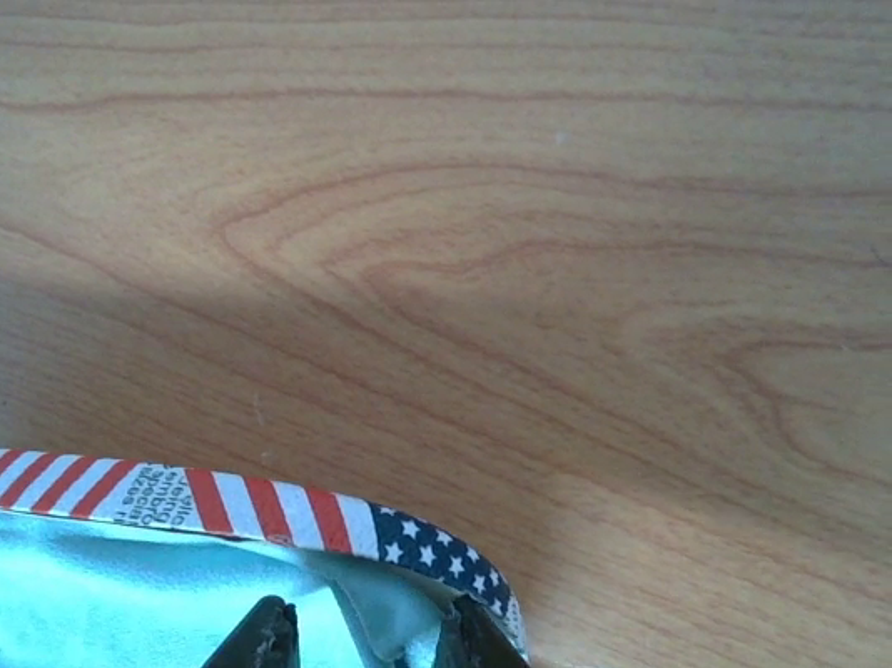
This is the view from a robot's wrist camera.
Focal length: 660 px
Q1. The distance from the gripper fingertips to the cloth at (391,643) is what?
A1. about 0.014 m

